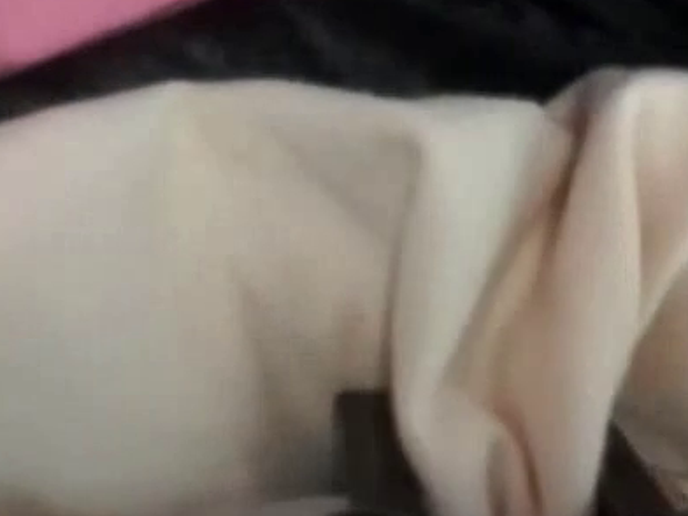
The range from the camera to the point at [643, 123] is 151mm.
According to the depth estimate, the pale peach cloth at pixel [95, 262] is 147mm from the camera.
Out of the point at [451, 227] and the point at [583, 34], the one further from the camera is the point at [583, 34].
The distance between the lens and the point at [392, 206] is 149mm.
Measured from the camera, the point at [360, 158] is 149mm away.
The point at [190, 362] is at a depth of 151mm.
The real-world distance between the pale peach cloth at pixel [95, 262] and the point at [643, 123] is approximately 65mm.
